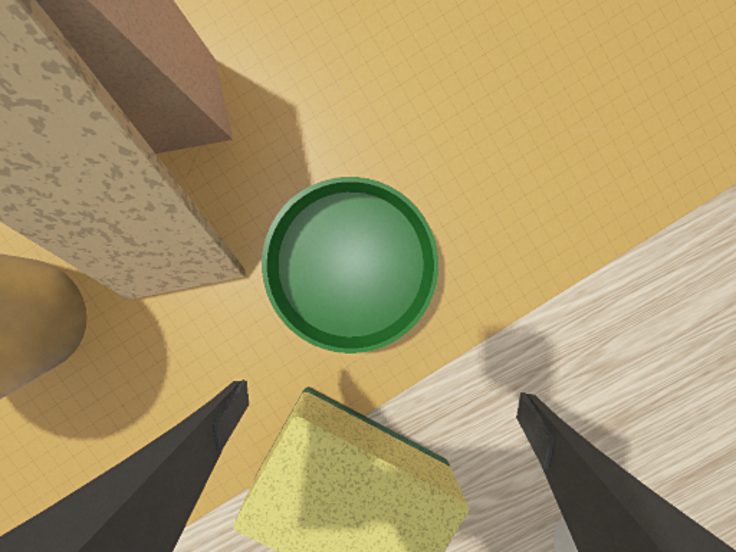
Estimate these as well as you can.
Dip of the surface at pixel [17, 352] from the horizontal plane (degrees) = 80 degrees
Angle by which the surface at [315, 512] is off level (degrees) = 0 degrees
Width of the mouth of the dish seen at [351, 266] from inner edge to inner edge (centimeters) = 7.9 cm
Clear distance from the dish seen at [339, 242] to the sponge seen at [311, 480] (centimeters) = 2.7 cm
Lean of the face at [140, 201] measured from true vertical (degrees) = 33 degrees
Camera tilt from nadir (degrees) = 4 degrees
